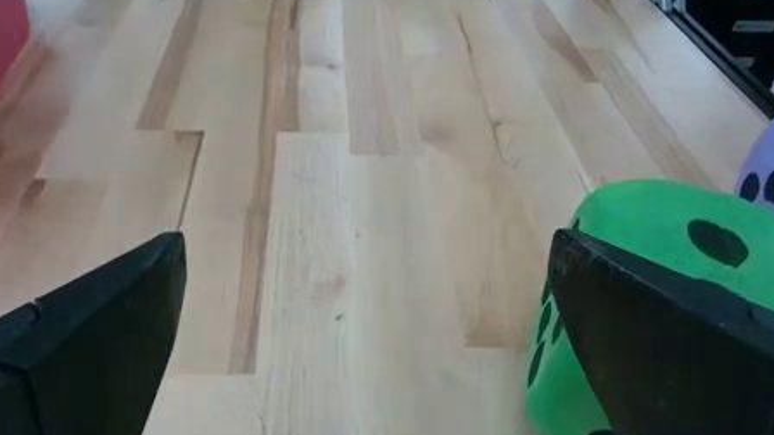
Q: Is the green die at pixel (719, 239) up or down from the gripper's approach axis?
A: down
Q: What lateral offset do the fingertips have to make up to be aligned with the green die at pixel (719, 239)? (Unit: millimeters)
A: right by 114 mm
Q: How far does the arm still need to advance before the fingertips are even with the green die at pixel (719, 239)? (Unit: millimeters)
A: 59 mm
